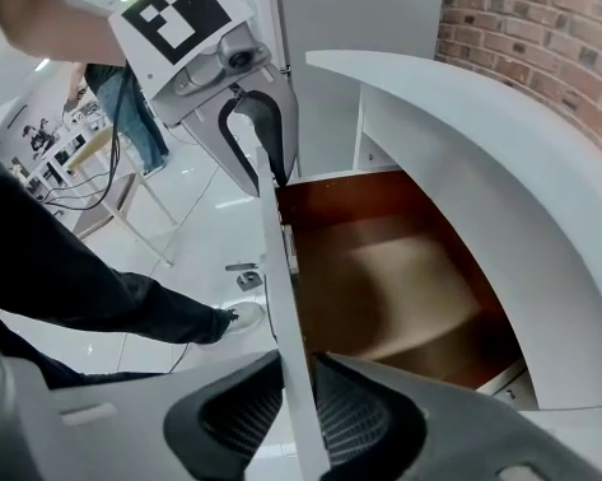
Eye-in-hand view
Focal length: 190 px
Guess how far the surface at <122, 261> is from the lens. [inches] 36.4
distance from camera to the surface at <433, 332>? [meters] 0.188
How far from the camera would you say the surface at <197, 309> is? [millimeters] 534
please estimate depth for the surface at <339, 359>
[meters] 0.089
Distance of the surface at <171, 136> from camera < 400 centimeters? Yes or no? yes
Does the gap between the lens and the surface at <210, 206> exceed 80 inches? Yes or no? no
